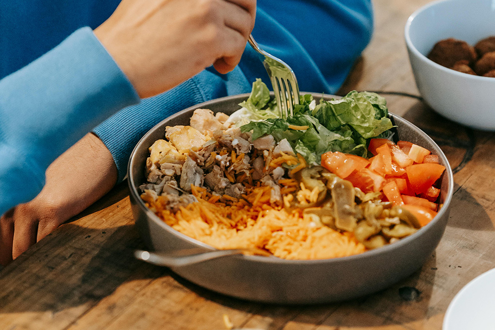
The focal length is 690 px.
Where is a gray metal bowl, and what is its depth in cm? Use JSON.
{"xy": [286, 271], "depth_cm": 41.1}
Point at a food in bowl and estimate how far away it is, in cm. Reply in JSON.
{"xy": [293, 177], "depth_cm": 48.5}
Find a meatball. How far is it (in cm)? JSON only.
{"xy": [452, 52], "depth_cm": 60.9}
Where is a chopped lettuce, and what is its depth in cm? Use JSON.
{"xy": [319, 122], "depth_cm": 52.6}
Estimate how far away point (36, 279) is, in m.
0.464
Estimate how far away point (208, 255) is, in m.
0.409
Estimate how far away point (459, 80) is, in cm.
55.2
